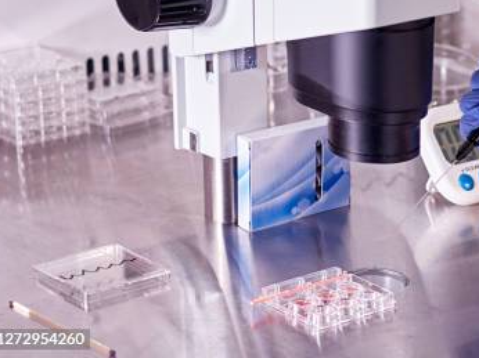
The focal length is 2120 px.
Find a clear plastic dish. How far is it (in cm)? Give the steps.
Pixel: (327, 300)
Edge pixels: (254, 300), (395, 300)
Apparent span = 395 - 254 = 141 px
True span ~ 9.8 cm
Depth = focal length * true span / apparent span = 2120 * 9.8 / 141 = 147.3 cm
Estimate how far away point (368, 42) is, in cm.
141.0
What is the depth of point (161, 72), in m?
1.849
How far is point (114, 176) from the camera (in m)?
1.689
